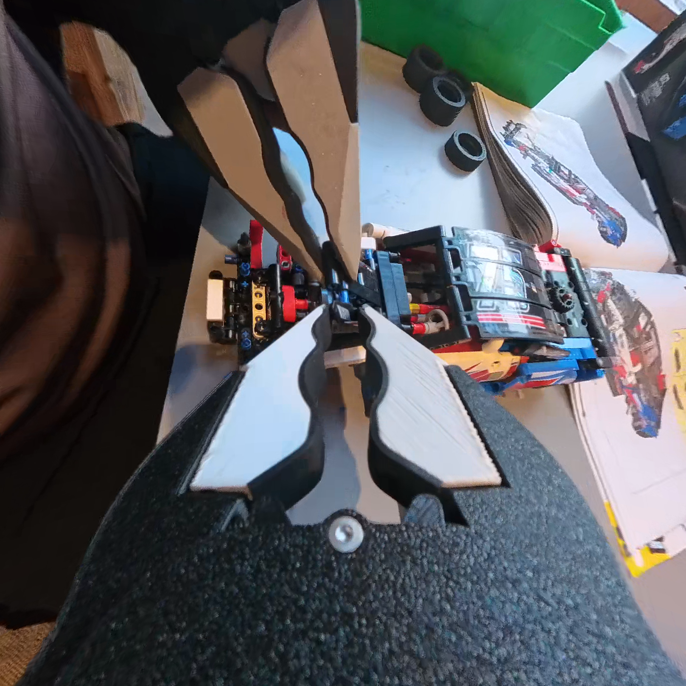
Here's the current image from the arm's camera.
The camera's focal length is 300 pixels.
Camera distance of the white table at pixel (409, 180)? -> ~289 mm.
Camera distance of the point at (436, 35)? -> ~322 mm.
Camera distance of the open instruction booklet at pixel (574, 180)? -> ~348 mm.
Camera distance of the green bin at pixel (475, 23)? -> ~312 mm.
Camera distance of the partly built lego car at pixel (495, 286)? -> ~181 mm.
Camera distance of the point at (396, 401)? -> ~84 mm.
